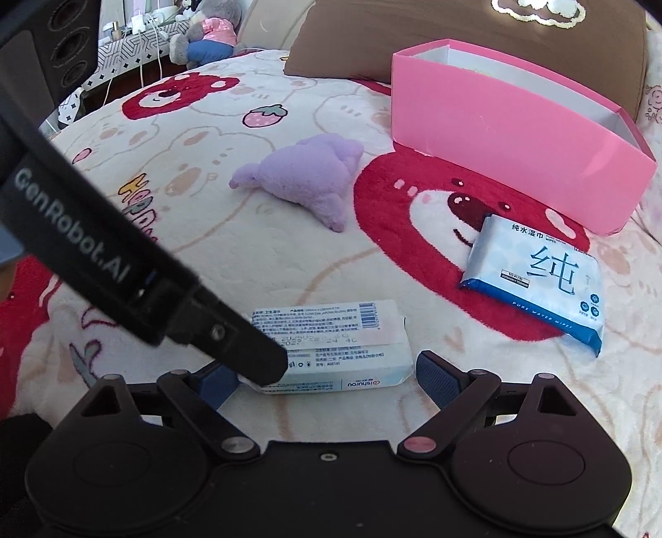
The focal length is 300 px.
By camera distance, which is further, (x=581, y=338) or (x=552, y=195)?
(x=552, y=195)

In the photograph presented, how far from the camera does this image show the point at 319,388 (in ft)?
0.473

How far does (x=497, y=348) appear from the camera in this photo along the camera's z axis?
16.7 cm

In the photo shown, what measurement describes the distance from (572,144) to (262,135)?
339mm

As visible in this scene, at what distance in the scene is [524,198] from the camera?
0.262 metres

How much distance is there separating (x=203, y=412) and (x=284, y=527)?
38 millimetres

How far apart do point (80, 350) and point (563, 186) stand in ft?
1.401

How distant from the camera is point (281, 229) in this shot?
0.755 ft

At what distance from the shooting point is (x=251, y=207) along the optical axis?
247mm

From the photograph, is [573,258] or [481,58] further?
[481,58]

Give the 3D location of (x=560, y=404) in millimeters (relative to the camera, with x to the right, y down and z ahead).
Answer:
(68, 34, 66)

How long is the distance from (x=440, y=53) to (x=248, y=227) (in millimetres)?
377

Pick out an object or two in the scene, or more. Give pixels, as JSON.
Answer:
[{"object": "brown pillow", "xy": [428, 20]}]

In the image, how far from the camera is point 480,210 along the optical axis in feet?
0.797

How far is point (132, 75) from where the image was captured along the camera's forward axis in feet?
2.507

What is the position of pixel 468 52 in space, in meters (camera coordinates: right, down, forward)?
(0.210, -0.351, 0.325)

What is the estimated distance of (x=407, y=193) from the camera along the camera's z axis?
258 millimetres

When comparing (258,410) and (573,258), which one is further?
(573,258)
